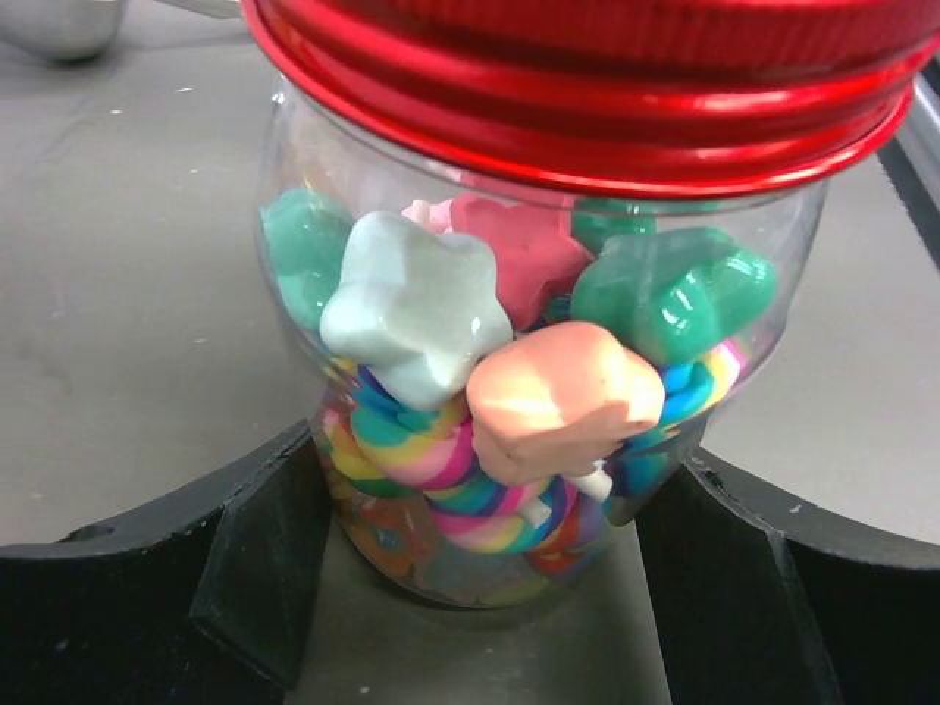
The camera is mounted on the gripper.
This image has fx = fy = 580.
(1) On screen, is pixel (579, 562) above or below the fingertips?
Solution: below
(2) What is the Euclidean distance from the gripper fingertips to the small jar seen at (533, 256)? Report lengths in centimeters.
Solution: about 9.2 cm
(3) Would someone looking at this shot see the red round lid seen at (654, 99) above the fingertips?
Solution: yes
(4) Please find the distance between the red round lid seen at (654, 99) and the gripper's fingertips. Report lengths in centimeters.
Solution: about 11.1 cm
